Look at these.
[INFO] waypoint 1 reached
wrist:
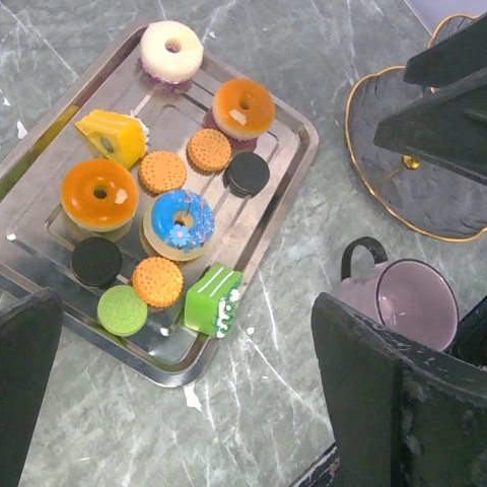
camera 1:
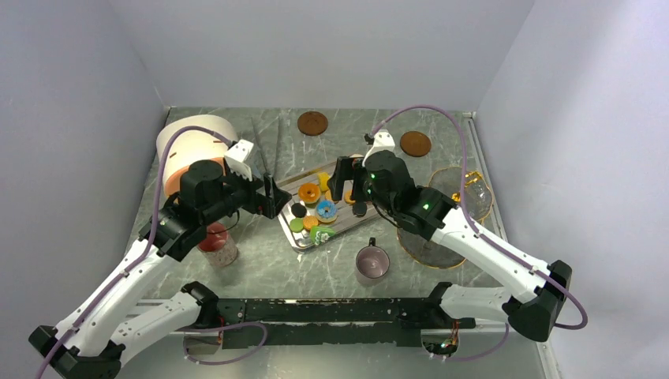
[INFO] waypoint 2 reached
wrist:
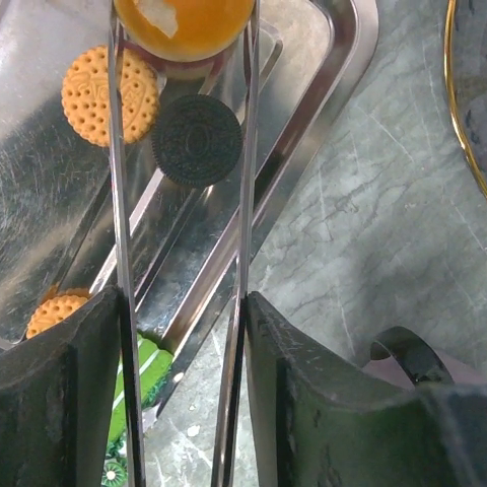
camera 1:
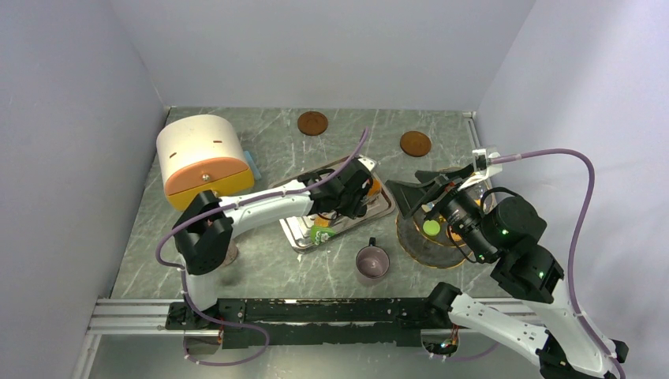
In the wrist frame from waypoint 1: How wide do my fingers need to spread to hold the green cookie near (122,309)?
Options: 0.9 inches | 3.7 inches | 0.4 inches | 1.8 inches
1.8 inches
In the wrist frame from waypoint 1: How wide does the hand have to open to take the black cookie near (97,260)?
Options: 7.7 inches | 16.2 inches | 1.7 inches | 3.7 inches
1.7 inches
